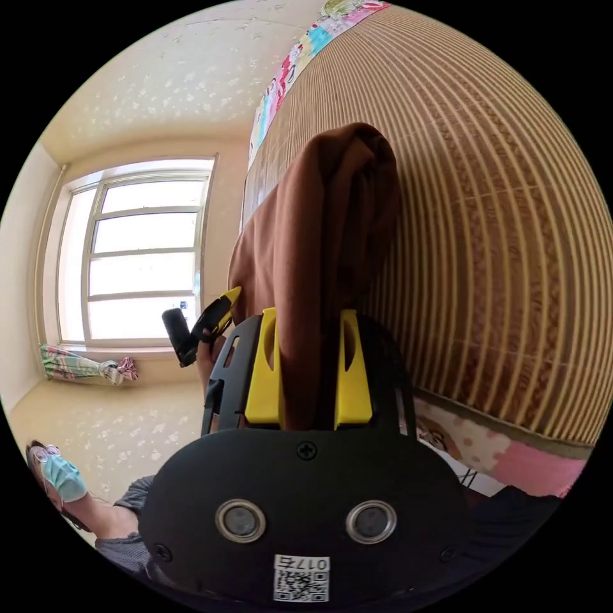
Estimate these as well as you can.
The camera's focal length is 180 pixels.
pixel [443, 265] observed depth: 0.3 ft.
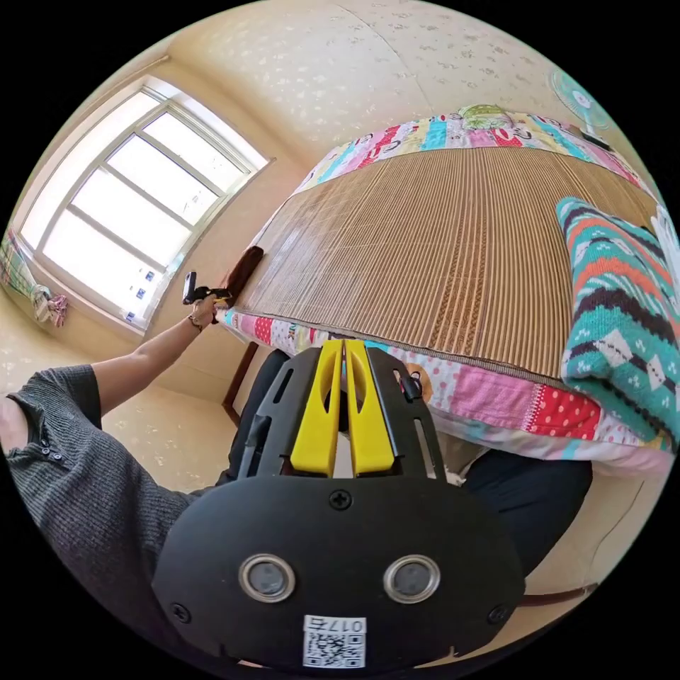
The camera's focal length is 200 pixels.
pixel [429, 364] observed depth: 0.8 ft.
